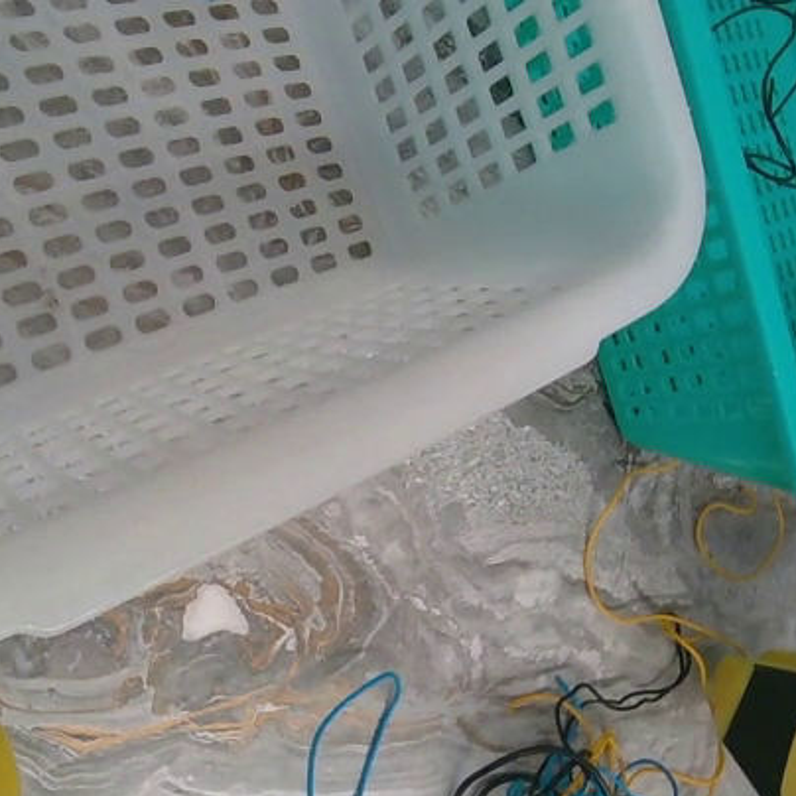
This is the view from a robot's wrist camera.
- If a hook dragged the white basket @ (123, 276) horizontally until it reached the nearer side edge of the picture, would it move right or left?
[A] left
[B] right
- [A]
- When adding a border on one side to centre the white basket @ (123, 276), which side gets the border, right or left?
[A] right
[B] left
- [B]
